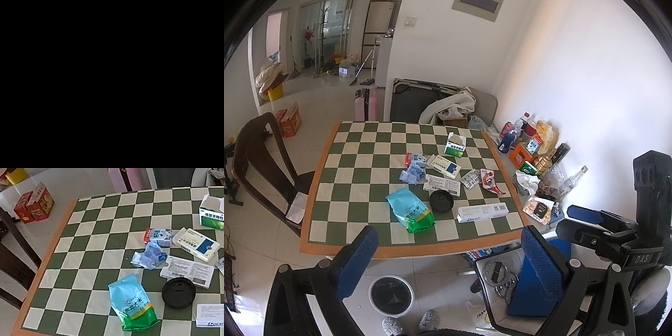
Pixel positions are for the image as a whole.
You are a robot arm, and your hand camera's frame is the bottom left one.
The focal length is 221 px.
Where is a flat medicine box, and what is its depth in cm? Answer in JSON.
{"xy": [195, 245], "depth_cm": 62.3}
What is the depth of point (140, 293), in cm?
56.5
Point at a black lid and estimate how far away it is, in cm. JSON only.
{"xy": [178, 293], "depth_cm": 56.4}
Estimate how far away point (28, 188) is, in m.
3.120
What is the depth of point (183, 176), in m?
1.321
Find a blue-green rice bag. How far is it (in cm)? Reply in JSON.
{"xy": [132, 303], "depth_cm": 56.9}
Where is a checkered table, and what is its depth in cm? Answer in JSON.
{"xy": [84, 248], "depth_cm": 79.9}
